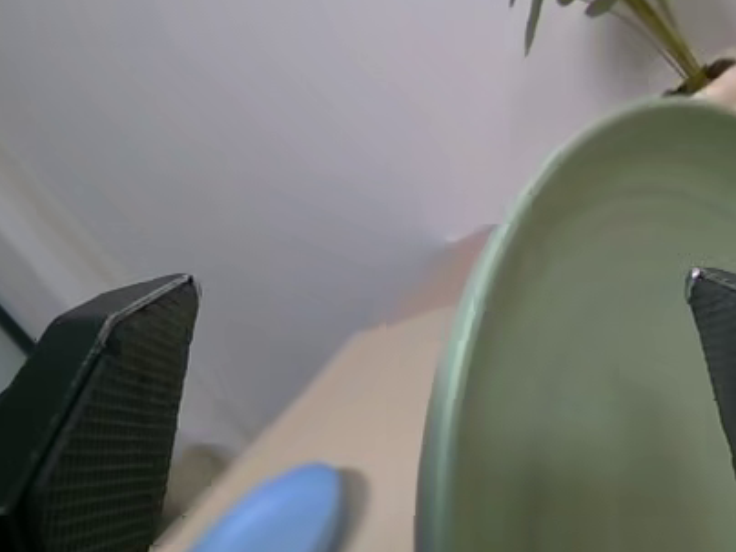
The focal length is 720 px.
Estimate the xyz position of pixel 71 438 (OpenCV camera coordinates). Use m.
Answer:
(-0.026, 0.014, 0.064)

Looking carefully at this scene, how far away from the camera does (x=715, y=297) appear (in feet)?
0.32

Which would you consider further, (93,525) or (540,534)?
(540,534)

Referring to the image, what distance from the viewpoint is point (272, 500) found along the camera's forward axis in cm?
61.2

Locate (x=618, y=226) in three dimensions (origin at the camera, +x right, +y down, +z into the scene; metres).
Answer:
(0.048, -0.010, 0.137)

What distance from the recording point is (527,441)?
113 mm

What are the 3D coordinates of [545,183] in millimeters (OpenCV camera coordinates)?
(31, -16, 126)

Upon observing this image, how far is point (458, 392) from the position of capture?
109 millimetres

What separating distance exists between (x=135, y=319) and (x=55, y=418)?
1.9cm

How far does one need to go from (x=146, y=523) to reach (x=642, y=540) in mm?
77

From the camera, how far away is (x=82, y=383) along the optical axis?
0.07m

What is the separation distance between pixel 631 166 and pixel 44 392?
4.61 inches

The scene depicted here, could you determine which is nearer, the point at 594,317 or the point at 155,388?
the point at 155,388

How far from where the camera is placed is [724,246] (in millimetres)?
160

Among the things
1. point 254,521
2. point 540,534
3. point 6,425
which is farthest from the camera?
point 254,521

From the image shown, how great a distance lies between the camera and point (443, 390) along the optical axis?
0.362ft

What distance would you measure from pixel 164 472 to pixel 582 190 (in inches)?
3.46

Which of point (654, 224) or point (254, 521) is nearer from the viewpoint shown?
point (654, 224)

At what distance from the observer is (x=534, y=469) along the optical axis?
0.11 metres

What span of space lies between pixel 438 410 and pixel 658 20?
591 millimetres

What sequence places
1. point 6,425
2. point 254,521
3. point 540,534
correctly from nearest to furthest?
point 6,425, point 540,534, point 254,521

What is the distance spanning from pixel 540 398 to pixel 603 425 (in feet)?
0.04

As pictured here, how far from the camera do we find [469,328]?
112 mm
